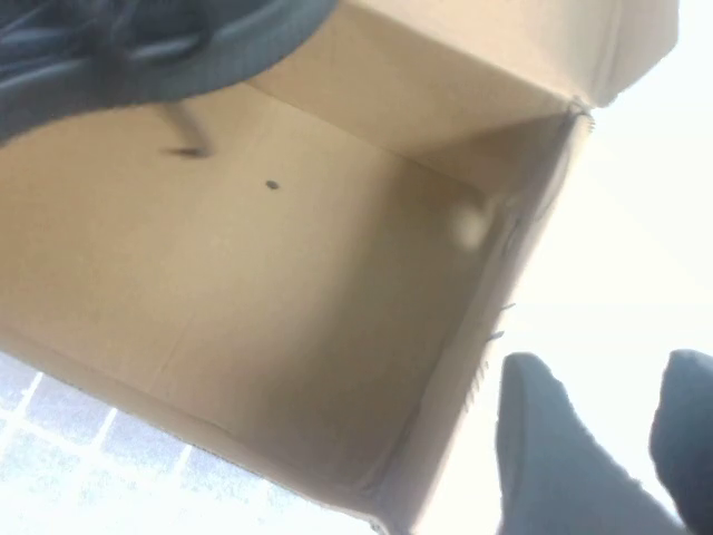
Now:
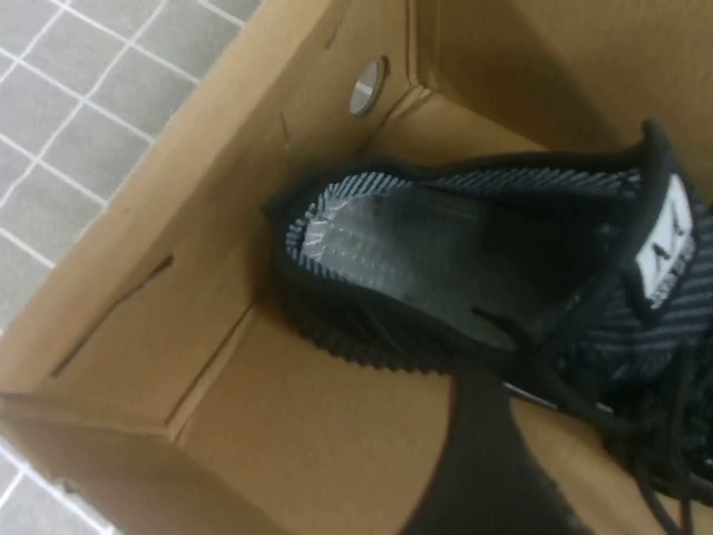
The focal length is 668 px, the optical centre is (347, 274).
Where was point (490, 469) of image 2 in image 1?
on the gripper
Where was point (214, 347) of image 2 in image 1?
out of view
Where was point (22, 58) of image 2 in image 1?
out of view
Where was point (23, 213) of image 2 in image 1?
out of view
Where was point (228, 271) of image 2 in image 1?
out of view
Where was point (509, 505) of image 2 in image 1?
on the gripper
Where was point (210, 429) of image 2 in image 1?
out of view
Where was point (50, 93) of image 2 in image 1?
out of view
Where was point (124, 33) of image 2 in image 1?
out of view
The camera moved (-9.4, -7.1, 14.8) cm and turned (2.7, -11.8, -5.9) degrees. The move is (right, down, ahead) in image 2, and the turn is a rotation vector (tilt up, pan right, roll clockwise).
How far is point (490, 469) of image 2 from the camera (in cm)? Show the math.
Same point in image 1: it moves with the camera, so can't triangulate
Estimated depth ≈ 7.8 cm
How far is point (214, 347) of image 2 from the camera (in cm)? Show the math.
Same point in image 1: out of view, so can't triangulate
Estimated depth ≈ 28.9 cm
